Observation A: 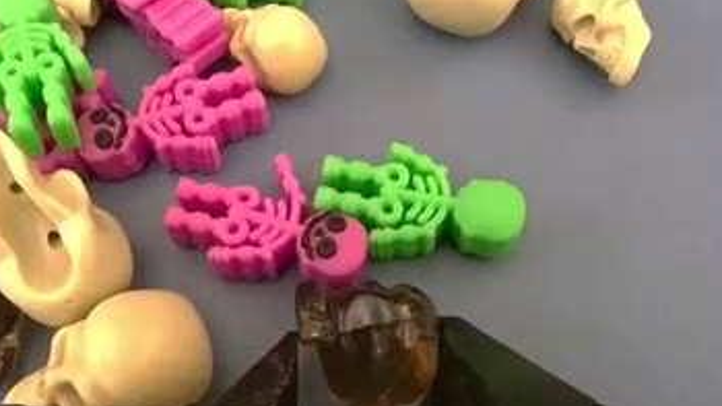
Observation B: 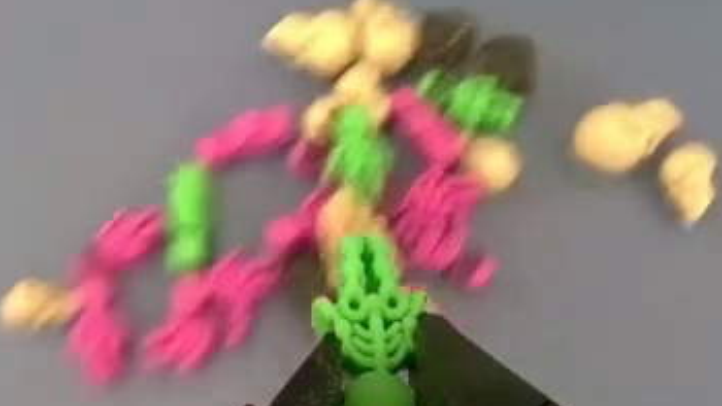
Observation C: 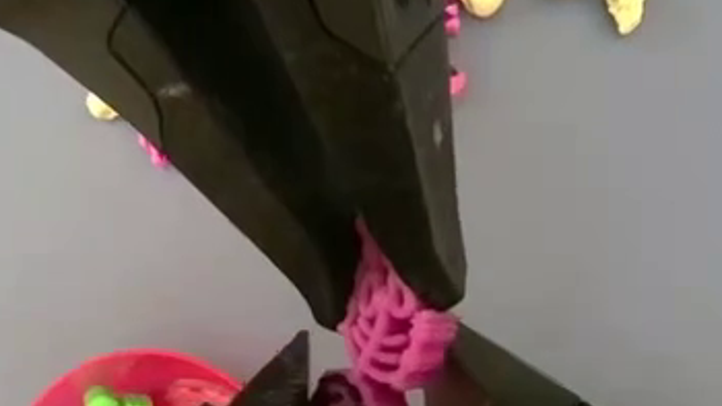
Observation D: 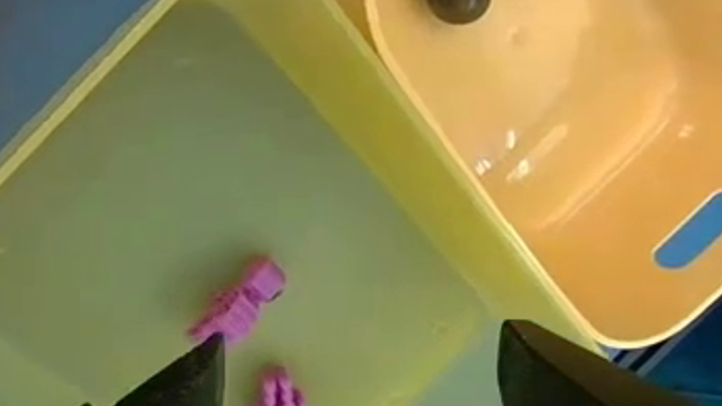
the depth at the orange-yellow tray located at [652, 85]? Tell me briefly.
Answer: 242 millimetres, roughly.
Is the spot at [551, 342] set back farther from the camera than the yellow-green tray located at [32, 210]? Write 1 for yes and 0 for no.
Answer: 0
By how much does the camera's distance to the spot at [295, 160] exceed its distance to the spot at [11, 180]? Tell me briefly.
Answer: It's 33 millimetres farther away.
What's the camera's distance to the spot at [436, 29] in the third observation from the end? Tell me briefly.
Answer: 250 millimetres or so.
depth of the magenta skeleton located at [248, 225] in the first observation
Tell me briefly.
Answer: Its depth is about 109 millimetres.
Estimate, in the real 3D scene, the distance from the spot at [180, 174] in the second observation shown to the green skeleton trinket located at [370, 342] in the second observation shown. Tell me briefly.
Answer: Around 143 millimetres.
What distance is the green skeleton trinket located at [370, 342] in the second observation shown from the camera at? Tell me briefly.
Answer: Around 100 millimetres.
